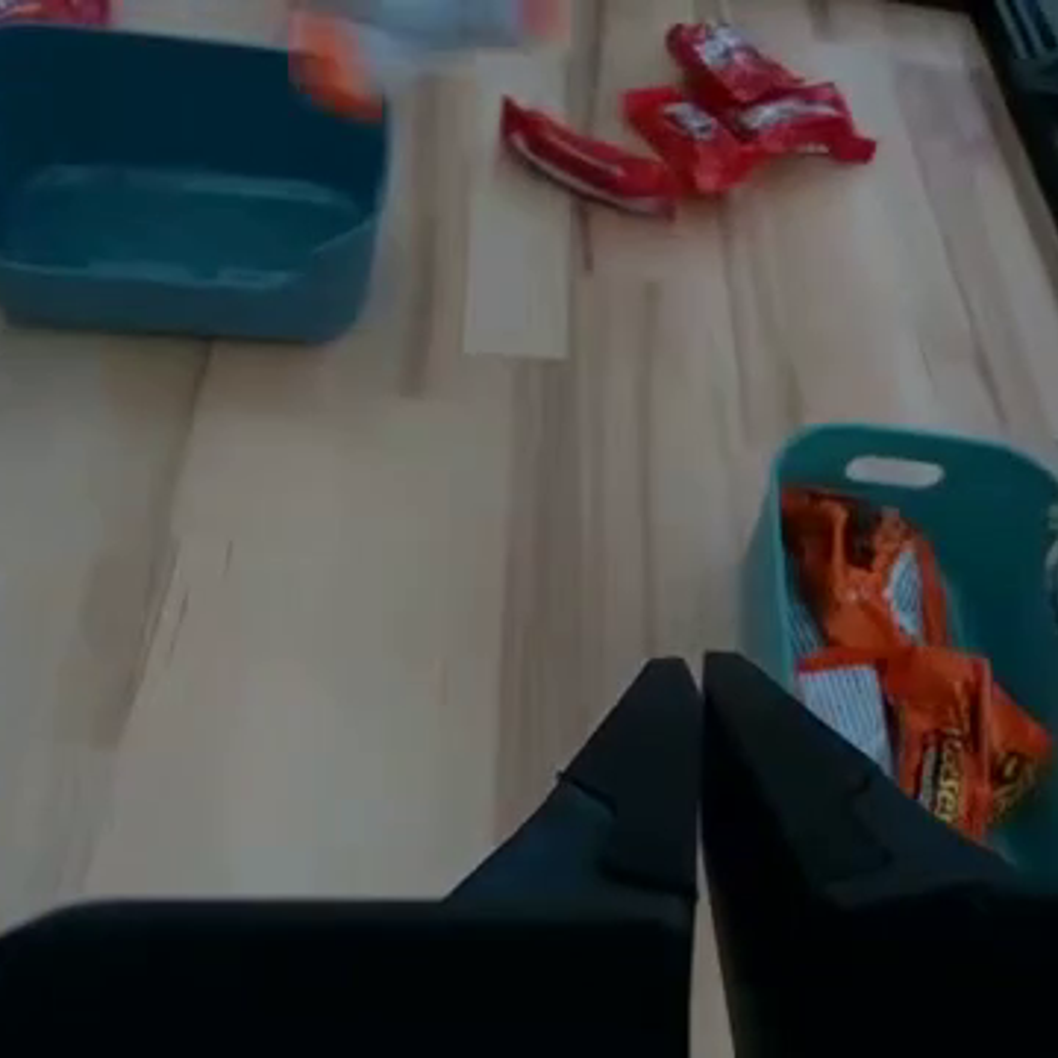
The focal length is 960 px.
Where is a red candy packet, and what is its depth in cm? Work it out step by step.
Pixel: (800, 121)
Opposite edges: (733, 111), (853, 124)
Size in the image = √((853 − 733)² + (124 − 111)²) = 121 px
Actual size ≈ 6.2 cm
Depth = focal length × actual size / size in the image = 960 × 6.2 / 121 = 49.2 cm
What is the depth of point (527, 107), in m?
0.43
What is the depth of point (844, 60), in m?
0.53
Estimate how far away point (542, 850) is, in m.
0.06
